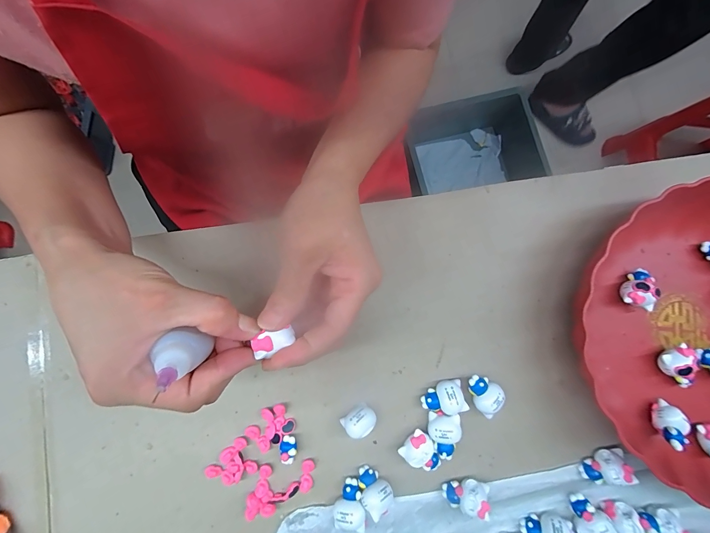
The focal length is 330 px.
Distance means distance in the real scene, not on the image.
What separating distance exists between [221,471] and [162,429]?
0.198 ft

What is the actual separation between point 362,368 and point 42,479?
27.1 cm

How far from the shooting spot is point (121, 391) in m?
0.163

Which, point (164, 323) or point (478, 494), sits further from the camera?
point (478, 494)

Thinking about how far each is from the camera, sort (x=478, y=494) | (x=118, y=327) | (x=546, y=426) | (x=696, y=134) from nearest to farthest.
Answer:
(x=118, y=327)
(x=478, y=494)
(x=546, y=426)
(x=696, y=134)

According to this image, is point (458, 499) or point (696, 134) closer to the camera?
point (458, 499)

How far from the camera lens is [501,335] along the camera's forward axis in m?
0.288

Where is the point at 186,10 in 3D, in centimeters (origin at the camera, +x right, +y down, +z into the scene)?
(-8.7, -13.2, 16.9)

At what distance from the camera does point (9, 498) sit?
258mm

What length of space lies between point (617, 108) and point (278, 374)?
57.90 inches

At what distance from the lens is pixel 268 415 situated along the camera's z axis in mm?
269

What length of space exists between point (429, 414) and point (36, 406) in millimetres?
328

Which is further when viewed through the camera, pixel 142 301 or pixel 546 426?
pixel 546 426

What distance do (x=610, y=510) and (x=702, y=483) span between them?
0.071 metres

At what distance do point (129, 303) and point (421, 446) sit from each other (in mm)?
228

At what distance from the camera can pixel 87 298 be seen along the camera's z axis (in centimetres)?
16.4

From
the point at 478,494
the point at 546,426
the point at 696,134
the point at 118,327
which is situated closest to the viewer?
the point at 118,327

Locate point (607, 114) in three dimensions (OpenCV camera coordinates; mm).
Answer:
(928, -557, 1199)

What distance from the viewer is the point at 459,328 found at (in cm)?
28.9

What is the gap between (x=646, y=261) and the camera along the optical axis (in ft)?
0.982

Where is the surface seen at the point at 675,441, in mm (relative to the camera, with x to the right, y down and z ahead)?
(251, 137, 256)

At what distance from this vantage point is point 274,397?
27.3 centimetres

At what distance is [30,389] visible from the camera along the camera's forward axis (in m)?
0.273
